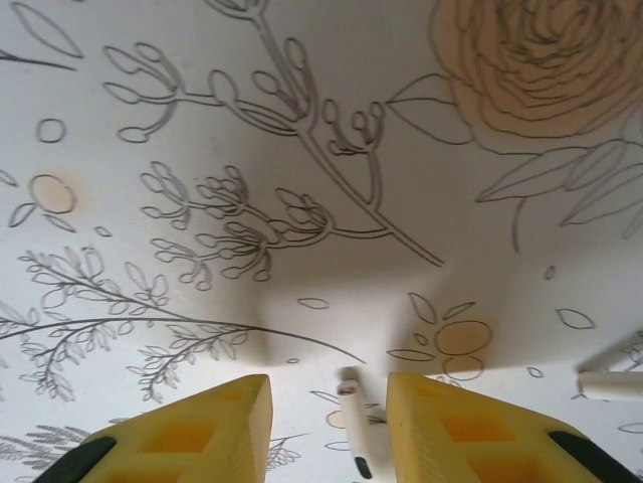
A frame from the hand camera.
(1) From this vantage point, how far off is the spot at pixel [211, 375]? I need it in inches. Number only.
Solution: 4.1
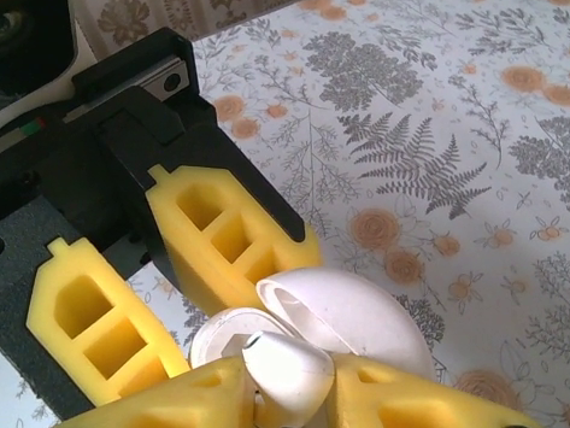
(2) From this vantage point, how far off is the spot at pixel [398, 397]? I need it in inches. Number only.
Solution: 2.9
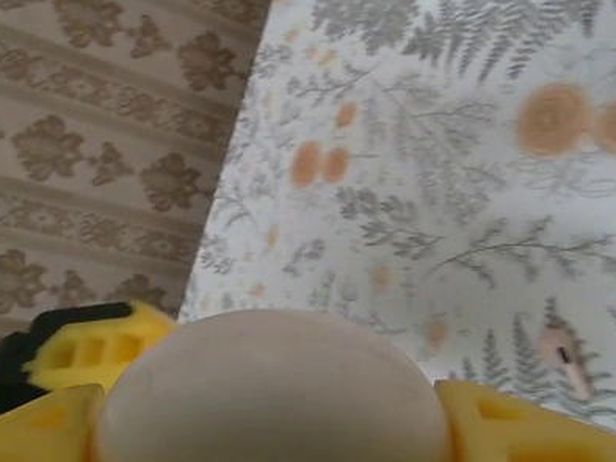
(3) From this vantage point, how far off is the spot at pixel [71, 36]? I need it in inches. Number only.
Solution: 23.2
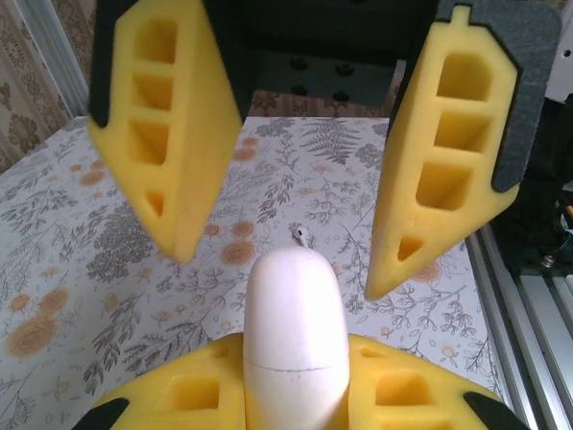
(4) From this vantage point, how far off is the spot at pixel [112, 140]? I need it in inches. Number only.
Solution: 3.5
